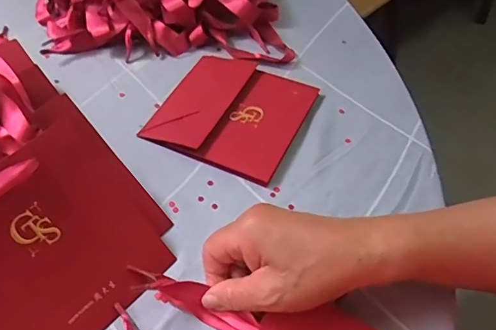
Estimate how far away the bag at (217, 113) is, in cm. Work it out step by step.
Edges: (171, 92), (291, 143)
Actual span ≈ 13.1 cm
Span in pixels = √((291 − 171)² + (143 − 92)²) = 130 px
Focal length ≈ 450 px
Distance from the camera = focal length × actual span / span in pixels = 450 × 13.1 / 130 = 45.3 cm
